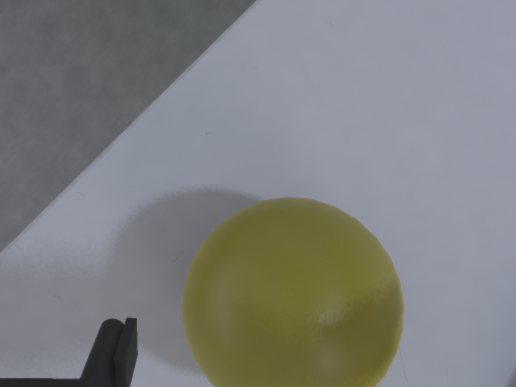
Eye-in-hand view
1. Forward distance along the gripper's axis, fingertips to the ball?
around 2.1 cm
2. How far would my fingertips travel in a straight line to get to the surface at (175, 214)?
around 10.6 cm
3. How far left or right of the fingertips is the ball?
left: 0.8 cm
